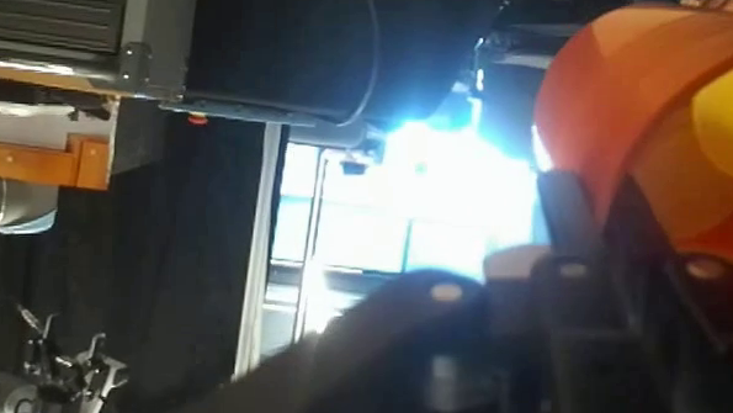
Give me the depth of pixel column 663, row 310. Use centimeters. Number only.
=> 13.0
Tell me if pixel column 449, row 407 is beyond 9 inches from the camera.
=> Nope.
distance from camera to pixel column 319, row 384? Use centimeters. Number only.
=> 10.3
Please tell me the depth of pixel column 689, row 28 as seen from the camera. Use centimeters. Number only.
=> 16.7
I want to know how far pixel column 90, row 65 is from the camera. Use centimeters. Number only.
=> 135.3
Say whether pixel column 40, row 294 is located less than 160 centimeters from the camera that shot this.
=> Nope.
